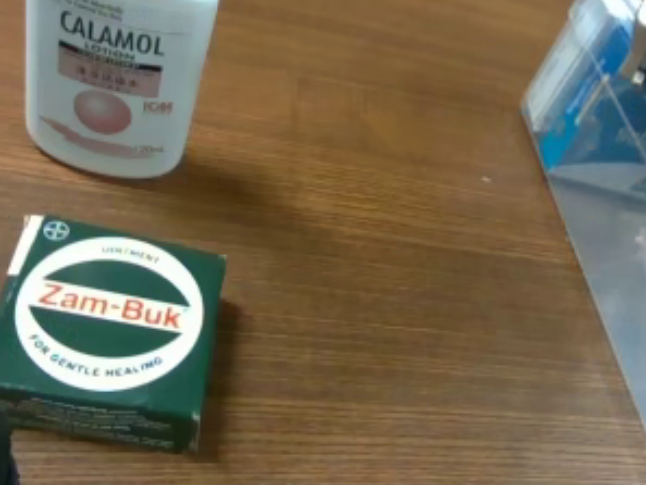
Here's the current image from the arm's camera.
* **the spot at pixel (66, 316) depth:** 218 millimeters
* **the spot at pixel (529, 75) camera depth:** 442 millimeters
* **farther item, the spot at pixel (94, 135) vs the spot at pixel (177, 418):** the spot at pixel (94, 135)
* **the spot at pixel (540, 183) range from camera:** 375 millimeters
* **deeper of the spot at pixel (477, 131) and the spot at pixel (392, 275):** the spot at pixel (477, 131)
